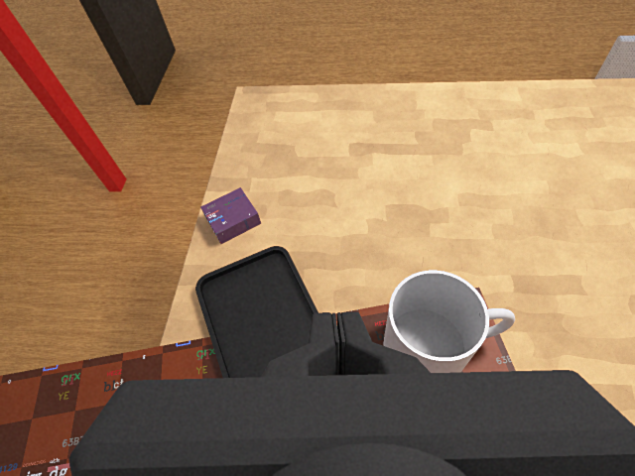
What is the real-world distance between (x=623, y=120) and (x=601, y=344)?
38.2cm

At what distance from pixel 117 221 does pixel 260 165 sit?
1.318 meters

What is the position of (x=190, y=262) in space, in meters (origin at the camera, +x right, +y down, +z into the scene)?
(-0.169, 0.032, 0.539)

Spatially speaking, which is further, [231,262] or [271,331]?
[231,262]

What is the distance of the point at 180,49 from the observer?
2.418 metres

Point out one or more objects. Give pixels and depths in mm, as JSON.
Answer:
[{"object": "mug", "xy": [441, 320], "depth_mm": 461}, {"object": "box", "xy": [231, 215], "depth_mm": 544}, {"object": "tray", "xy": [255, 311], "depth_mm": 486}]

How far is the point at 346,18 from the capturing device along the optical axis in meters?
2.462

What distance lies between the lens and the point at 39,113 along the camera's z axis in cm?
217.3

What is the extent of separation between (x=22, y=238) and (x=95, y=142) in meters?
0.525

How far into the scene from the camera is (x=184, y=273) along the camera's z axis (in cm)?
53.0

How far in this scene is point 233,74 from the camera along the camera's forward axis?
2.230m

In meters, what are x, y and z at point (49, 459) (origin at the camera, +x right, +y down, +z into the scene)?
(-0.275, 0.227, 0.416)

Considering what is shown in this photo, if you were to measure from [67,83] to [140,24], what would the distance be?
635 mm

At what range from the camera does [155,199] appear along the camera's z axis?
1.762 metres

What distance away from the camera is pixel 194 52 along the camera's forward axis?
7.832 feet

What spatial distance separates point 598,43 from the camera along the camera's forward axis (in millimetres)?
2130

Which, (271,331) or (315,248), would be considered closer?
(271,331)

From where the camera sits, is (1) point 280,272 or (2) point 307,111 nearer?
(1) point 280,272
